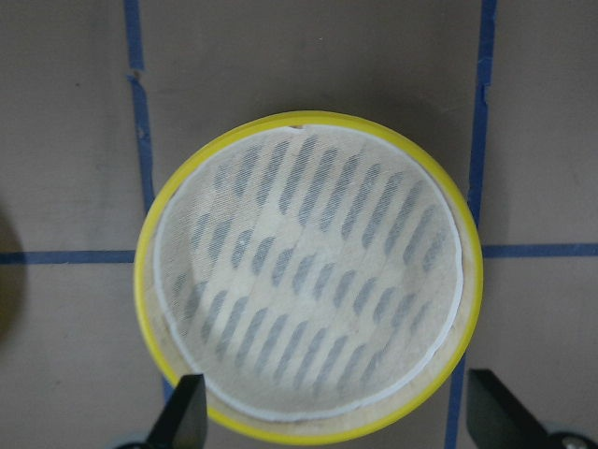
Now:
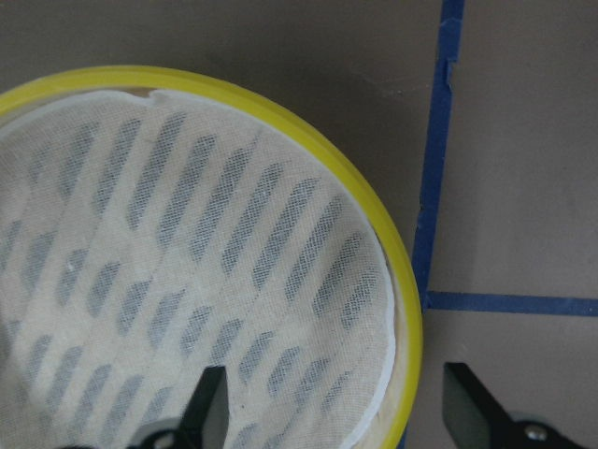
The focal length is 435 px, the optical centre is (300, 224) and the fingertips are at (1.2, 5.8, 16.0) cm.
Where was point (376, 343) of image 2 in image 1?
[448, 279]
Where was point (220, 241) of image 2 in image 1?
[341, 218]
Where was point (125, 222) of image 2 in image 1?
[278, 209]
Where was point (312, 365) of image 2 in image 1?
[403, 299]
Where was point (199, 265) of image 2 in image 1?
[327, 234]
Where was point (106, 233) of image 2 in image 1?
[265, 217]
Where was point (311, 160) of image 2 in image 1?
[402, 159]
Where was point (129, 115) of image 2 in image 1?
[282, 139]
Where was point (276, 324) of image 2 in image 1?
[378, 272]
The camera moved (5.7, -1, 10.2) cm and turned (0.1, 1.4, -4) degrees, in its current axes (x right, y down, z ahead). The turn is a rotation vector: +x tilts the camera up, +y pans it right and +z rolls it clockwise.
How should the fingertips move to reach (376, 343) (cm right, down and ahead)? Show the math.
Match in image 1: (448, 279)
Lens distortion: small
Corrected for the turn = (448, 279) rotated by (-0.1, -1.4, 4) degrees = (432, 289)
Parallax in x = 432 - 376 = 56 px
Pixels from centre = 432 - 300 = 132 px
Depth = (focal length * move right - pixels from centre * move ahead) / parallax = (435 * 5.7 - 132 * 10.2) / 56 = (2479.5 - 1346.4) / 56 = 1133.1 / 56 = 20.2 cm
Right of the camera = (x - centre x) * depth / focal length = (376 - 300) * 20.2 / 435 = 3.5 cm
Down from the camera = (y - centre y) * depth / focal length = (343 - 224) * 20.2 / 435 = 5.5 cm
From the fingertips = (right, down, depth) - fingertips = (3.5, 5.5, 20.2) - (1.2, 5.8, 16.0) = (2.3, -0.3, 4.2) cm
Would closing now pinch that exact spot? no
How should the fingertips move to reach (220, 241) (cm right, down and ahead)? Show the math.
Match in image 1: (341, 218)
Lens distortion: small
Corrected for the turn = (341, 218) rotated by (-0.1, -1.4, 4) degrees = (331, 221)
Parallax in x = 331 - 220 = 111 px
Pixels from centre = 331 - 300 = 31 px
Depth = (focal length * move right - pixels from centre * move ahead) / parallax = (435 * 5.7 - 31 * 10.2) / 111 = (2479.5 - 316.2) / 111 = 2163.3 / 111 = 19.5 cm
Right of the camera = (x - centre x) * depth / focal length = (220 - 300) * 19.5 / 435 = -3.6 cm
Down from the camera = (y - centre y) * depth / focal length = (241 - 224) * 19.5 / 435 = 0.8 cm
From the fingertips = (right, down, depth) - fingertips = (-3.6, 0.8, 19.5) - (1.2, 5.8, 16.0) = (-4.8, -5.0, 3.5) cm
Would closing now pinch that exact spot? no
